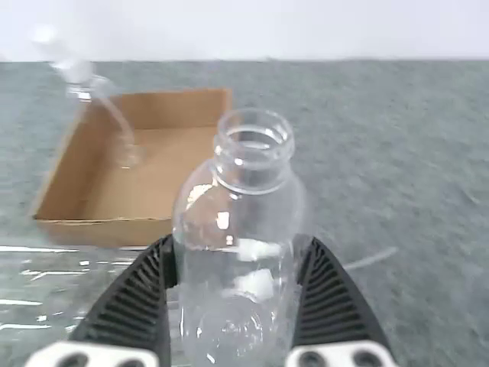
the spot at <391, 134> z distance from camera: 14.9 inches.
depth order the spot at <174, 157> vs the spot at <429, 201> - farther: The spot at <174, 157>.
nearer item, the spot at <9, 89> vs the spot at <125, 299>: The spot at <125, 299>.
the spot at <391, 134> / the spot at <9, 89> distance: 20.3 inches.
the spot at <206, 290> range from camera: 4.8 inches.
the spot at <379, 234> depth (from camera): 12.0 inches.
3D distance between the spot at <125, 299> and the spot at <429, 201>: 12.0 inches.
